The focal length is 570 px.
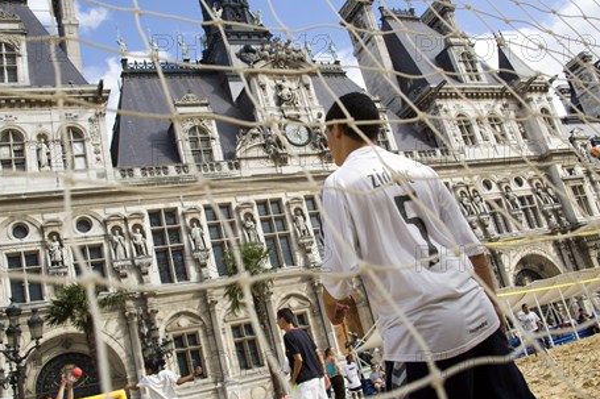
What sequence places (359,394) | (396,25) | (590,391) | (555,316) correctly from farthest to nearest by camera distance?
(396,25)
(555,316)
(359,394)
(590,391)

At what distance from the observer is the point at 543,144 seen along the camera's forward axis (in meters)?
29.6

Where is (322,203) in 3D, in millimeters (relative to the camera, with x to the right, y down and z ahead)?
(108, 19, 2797)

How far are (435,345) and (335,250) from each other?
60 cm

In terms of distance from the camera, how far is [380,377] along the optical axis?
52.2 feet

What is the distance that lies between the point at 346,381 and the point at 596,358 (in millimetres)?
8186

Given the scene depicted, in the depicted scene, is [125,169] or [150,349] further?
[125,169]

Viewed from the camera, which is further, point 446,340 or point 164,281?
point 164,281

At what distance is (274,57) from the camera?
2385 cm

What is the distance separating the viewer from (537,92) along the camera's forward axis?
3105 centimetres

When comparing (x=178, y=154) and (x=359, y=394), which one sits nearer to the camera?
(x=359, y=394)

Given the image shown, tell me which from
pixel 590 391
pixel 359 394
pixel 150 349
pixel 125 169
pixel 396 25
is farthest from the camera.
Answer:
pixel 396 25

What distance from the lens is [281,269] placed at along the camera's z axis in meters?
20.7

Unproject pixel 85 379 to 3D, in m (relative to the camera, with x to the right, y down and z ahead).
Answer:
(-6.65, 5.59, 17.64)

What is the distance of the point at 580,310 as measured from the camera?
1000 inches

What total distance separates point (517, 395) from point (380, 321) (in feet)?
2.22

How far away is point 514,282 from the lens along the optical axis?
83.5 ft

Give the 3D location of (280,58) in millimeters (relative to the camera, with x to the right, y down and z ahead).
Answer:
(-831, -5901, 23871)

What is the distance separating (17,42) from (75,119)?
13.2 feet

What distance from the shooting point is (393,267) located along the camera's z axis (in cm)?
250

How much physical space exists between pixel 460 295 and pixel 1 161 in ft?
64.1

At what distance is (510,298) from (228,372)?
9.22m

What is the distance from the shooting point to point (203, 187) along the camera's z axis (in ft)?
10.0
